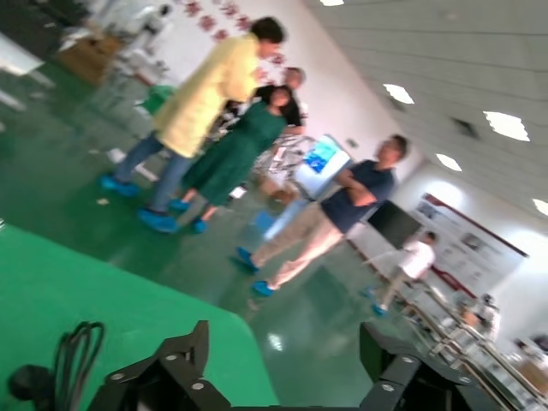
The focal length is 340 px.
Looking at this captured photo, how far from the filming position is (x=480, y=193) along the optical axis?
222.52 inches

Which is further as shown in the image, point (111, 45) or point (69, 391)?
point (111, 45)

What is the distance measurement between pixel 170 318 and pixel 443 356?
428.7cm

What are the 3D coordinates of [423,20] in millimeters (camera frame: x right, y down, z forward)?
(1513, -1918, 3402)

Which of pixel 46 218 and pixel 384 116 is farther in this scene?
pixel 384 116

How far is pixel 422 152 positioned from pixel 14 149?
6419 mm

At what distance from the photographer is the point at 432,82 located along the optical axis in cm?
427.2

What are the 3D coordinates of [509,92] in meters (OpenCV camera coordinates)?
(2.348, -1.147, 3.327)

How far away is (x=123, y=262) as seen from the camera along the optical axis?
1.889 metres

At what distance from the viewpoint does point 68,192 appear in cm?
203.5

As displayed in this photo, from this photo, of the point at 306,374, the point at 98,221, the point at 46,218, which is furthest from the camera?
the point at 306,374

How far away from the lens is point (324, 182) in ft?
21.018

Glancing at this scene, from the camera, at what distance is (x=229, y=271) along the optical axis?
2.641 metres

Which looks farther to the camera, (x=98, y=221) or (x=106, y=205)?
(x=106, y=205)

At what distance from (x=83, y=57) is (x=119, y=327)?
13.575 ft

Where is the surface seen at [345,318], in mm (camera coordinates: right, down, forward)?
(720, 1156, 3461)

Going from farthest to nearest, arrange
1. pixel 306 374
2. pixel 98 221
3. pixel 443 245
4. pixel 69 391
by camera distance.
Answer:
pixel 443 245 > pixel 306 374 > pixel 98 221 > pixel 69 391

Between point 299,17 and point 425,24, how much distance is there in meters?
2.509

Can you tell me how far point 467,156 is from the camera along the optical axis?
17.016 ft

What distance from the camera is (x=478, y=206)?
5530 mm

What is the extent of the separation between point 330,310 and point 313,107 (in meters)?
3.850

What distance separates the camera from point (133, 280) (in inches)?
26.68

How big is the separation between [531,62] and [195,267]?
10.624 ft
